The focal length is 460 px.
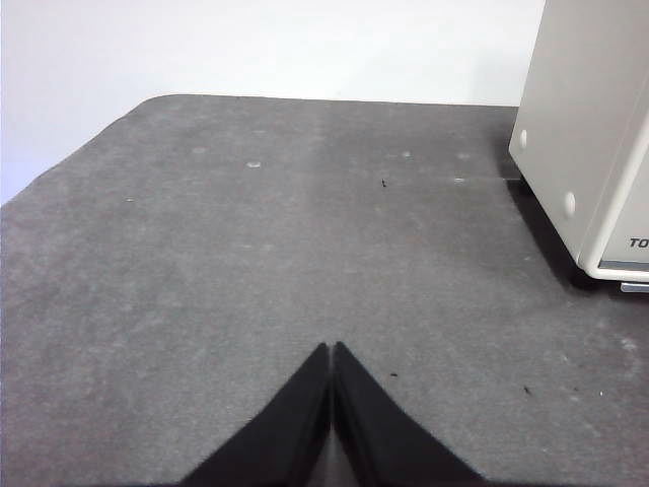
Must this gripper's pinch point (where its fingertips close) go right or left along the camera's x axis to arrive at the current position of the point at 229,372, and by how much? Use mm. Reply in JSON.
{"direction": "left", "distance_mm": 60}

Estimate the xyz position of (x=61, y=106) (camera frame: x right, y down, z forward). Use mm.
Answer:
(-422, -215, 720)

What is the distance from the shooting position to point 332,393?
0.12 m

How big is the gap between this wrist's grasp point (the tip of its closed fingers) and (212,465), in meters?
0.06

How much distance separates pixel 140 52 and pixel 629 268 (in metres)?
0.67

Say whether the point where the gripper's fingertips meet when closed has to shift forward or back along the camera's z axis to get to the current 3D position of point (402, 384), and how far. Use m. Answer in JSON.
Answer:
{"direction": "forward", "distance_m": 0.137}

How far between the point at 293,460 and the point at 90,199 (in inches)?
16.79

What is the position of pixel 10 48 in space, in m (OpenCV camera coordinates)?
(-0.472, -0.288, 0.674)

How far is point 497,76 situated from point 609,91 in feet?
1.39

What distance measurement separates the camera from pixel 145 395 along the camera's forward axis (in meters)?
0.25

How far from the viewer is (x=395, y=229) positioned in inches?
15.68

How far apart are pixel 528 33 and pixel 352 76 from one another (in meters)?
0.25

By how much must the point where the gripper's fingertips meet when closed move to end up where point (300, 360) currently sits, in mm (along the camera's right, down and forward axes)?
(-20, 40, 150)

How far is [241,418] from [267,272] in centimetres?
12.4

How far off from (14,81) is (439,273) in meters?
0.72

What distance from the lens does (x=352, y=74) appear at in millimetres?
680

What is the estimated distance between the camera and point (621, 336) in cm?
29.6

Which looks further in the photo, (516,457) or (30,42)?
(30,42)

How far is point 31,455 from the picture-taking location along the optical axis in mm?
220

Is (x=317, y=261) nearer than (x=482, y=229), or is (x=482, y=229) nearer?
(x=317, y=261)

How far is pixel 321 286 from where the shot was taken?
0.33 m

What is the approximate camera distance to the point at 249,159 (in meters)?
0.51

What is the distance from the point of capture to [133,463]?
0.22 m

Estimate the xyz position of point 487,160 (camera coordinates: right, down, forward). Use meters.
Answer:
(0.176, -0.095, 0.524)

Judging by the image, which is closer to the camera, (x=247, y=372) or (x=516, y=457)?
(x=516, y=457)

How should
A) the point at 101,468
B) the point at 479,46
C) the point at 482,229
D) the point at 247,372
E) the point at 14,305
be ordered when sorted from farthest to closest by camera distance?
the point at 479,46 → the point at 482,229 → the point at 14,305 → the point at 247,372 → the point at 101,468

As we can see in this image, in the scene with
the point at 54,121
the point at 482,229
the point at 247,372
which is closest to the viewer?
the point at 247,372
